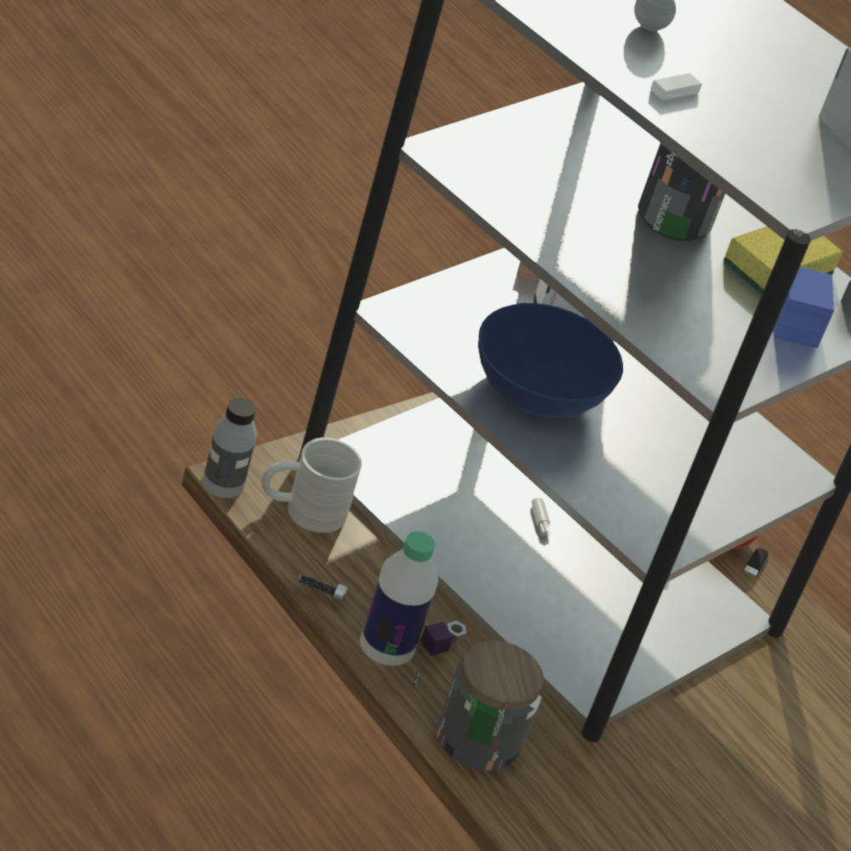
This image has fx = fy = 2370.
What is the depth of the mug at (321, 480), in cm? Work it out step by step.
Physical size ~ 9.8 cm
Endpoints: (289, 513), (353, 448)
Size in pixels = sqrt((353 - 289)**2 + (513 - 448)**2) = 91 px
Distance = focal length * physical size / size in pixels = 2370 * 9.8 / 91 = 255.2 cm
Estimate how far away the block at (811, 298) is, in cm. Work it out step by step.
Physical size ~ 7.3 cm
Endpoints: (794, 341), (823, 273)
Size in pixels = sqrt((823 - 794)**2 + (341 - 273)**2) = 74 px
Distance = focal length * physical size / size in pixels = 2370 * 7.3 / 74 = 233.8 cm
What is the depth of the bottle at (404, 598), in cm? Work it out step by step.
Physical size ~ 5.6 cm
Endpoints: (375, 589), (429, 606)
Size in pixels = sqrt((429 - 375)**2 + (606 - 589)**2) = 57 px
Distance = focal length * physical size / size in pixels = 2370 * 5.6 / 57 = 232.8 cm
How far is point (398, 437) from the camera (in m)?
2.672
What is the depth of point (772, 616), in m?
2.577
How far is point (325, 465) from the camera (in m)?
2.564
